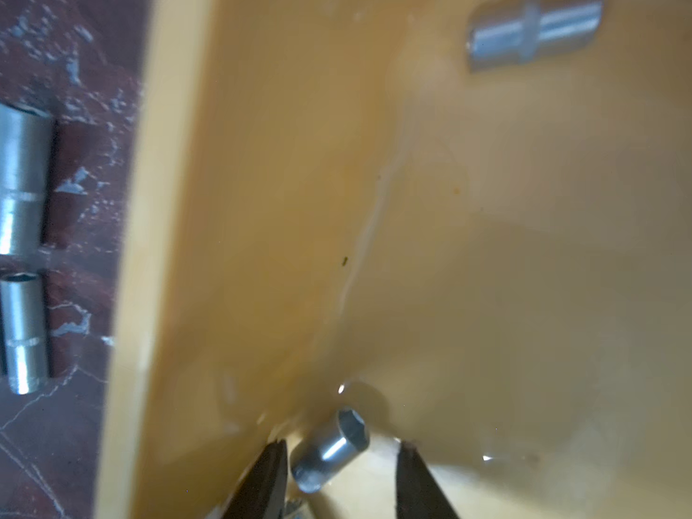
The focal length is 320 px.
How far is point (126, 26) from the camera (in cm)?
9.8
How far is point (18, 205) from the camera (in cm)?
10.9
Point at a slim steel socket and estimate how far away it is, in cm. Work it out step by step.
Position in the image: (19, 126)
Opposite edges: (12, 254), (22, 107)
Apparent size = √((22 − 12)² + (254 − 107)²) = 147 px
Actual size ≈ 4.8 cm
Distance = focal length × actual size / apparent size = 320 × 4.8 / 147 = 10.4 cm
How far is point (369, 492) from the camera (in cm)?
10.8
